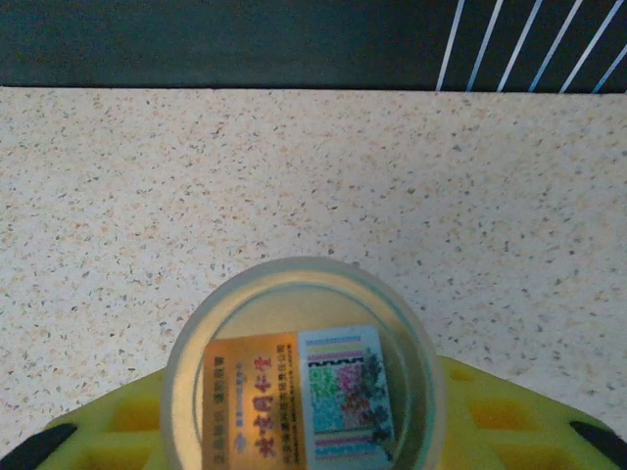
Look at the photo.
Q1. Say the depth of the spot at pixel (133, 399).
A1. 7 centimetres.

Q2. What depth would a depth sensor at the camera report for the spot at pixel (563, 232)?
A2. 19 centimetres.

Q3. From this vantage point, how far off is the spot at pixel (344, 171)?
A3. 22 centimetres.

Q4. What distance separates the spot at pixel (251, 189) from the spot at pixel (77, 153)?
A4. 12 centimetres.

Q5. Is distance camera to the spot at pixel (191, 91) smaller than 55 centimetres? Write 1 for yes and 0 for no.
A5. 1

